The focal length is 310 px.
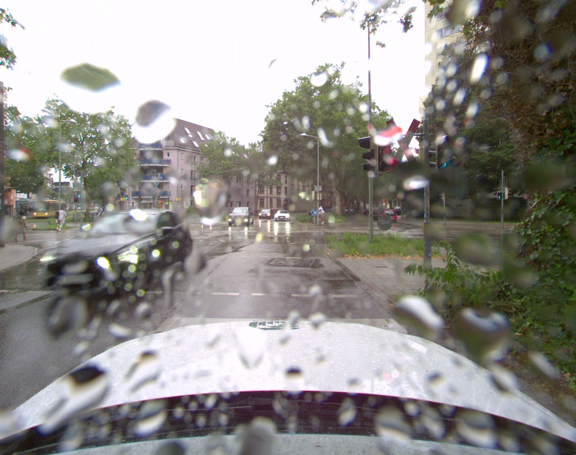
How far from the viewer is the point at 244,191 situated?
226ft

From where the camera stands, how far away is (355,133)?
7165 mm

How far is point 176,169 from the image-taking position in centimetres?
5176

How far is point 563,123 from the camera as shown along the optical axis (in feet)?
84.1

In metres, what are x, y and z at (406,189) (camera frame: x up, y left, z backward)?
(4.96, -15.23, -40.66)

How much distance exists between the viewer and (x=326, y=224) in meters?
27.9

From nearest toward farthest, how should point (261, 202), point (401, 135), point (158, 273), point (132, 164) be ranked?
point (158, 273), point (401, 135), point (132, 164), point (261, 202)

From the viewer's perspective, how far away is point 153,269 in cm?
579

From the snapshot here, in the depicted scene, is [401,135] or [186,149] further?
[186,149]

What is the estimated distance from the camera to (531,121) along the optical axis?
28454mm

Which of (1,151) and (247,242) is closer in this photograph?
(1,151)

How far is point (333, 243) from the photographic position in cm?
1110

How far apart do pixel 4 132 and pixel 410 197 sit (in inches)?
1614

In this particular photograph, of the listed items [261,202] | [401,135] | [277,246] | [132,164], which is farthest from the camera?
[261,202]

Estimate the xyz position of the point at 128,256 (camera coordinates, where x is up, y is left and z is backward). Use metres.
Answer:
(-0.53, 2.97, -5.52)

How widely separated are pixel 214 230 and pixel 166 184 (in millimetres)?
27066

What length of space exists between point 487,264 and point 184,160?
54.5 meters

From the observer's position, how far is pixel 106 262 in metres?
5.37

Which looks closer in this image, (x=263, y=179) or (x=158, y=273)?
(x=158, y=273)

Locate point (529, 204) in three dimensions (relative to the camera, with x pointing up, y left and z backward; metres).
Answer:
(2.94, -30.18, -40.40)

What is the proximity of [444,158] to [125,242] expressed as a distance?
6906mm

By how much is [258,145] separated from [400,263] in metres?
58.5

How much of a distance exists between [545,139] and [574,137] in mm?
1854
